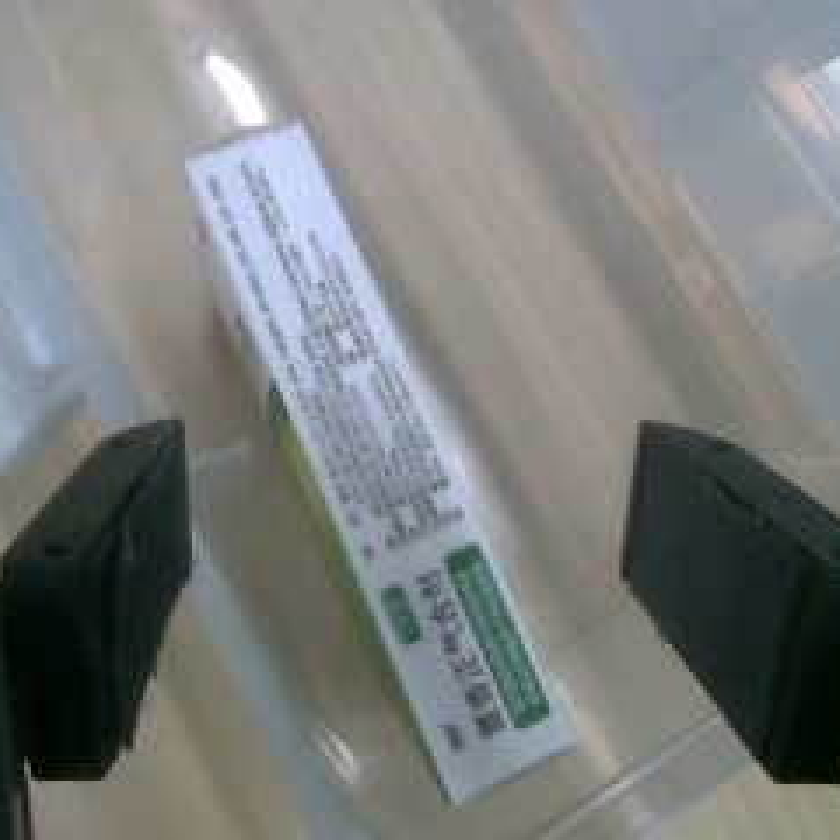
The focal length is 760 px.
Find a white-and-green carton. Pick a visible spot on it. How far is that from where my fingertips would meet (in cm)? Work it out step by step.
Where the fingertips would meet: at (398, 464), depth: about 11.2 cm
White-and-green carton: at (369, 449), depth: about 15.1 cm
Ahead = object depth - fingertip depth = 15.1 - 11.2 = 3.9 cm
Right of the fingertips: about -0.3 cm
Down from the fingertips: about -0.1 cm
Total distance = sqrt(ahead^2 + right^2 + down^2) = sqrt(3.9^2 + (-0.3)^2 + (-0.1)^2) = 3.9 cm
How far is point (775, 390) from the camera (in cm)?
27.0
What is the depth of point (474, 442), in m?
0.255
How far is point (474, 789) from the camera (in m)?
0.143
